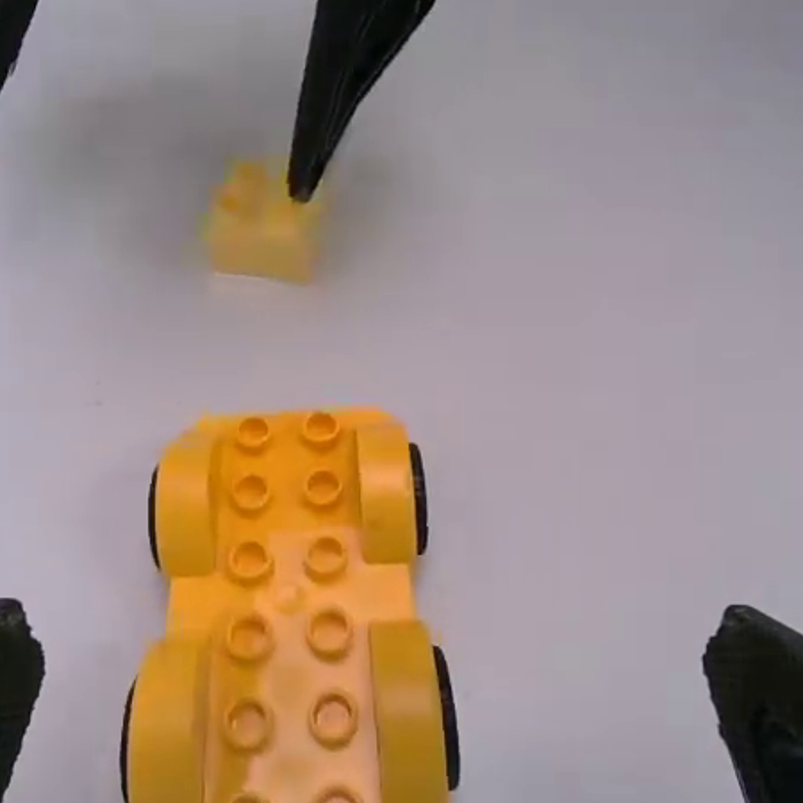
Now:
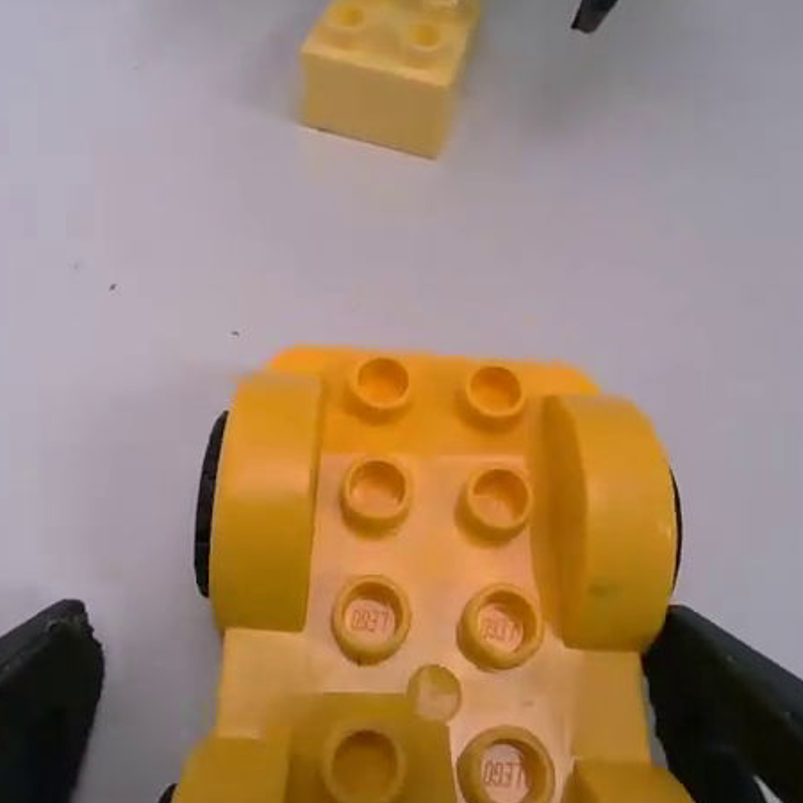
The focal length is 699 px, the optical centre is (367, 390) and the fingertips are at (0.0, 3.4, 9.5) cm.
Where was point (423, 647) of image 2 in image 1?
[281, 573]
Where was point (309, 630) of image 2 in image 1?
[216, 573]
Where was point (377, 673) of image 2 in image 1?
[255, 590]
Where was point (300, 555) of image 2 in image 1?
[207, 533]
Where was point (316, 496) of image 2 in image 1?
[216, 500]
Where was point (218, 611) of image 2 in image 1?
[165, 572]
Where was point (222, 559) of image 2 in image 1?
[163, 543]
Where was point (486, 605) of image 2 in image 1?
[317, 546]
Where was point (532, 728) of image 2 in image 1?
[345, 608]
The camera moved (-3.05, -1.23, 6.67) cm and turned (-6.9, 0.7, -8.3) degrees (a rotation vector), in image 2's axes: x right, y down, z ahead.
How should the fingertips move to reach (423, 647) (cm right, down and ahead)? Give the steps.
Same point in image 1: (281, 573)
Lens distortion: small
With the camera's turn undone = (281, 573) rotated by (6.9, -0.7, 8.3) degrees = (255, 471)
Shift in y = 471 − 647 = -176 px
Pixels from centre = 471 − 390 = 81 px
Depth = (focal length × move down − pixels from centre × move ahead) / shift = (699 × (-1.23) − 81 × 6.67) / (-176) = (-859.77 − 540.27) / (-176) = -1400.04 / (-176) = 8.0 cm
Right of the camera = (x − centre x) × depth / focal length = (423 − 367) × 8.0 / 699 = 0.6 cm
Down from the camera = (y − centre y) × depth / focal length = (647 − 390) × 8.0 / 699 = 2.9 cm
From the fingertips = (right, down, depth) − fingertips = (0.6, 2.9, 8.0) − (0.0, 3.4, 9.5) = (0.6, -0.5, -1.5) cm
If I closed now, would that point be between the fingertips? maybe
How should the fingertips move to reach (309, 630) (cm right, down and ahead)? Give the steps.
Same point in image 1: (216, 573)
Lens distortion: small
With the camera's turn undone = (216, 573) rotated by (6.9, -0.7, 8.3) degrees = (192, 462)
Shift in y = 462 − 630 = -168 px
Pixels from centre = 462 − 390 = 72 px
Depth = (focal length × move down − pixels from centre × move ahead) / shift = (699 × (-1.23) − 72 × 6.67) / (-168) = (-859.77 − 480.24) / (-168) = -1340.01 / (-168) = 8.0 cm
Right of the camera = (x − centre x) × depth / focal length = (309 − 367) × 8.0 / 699 = -0.7 cm
Down from the camera = (y − centre y) × depth / focal length = (630 − 390) × 8.0 / 699 = 2.7 cm
From the fingertips = (right, down, depth) − fingertips = (-0.7, 2.7, 8.0) − (0.0, 3.4, 9.5) = (-0.7, -0.7, -1.5) cm
If I closed now, would that point be between the fingertips? maybe
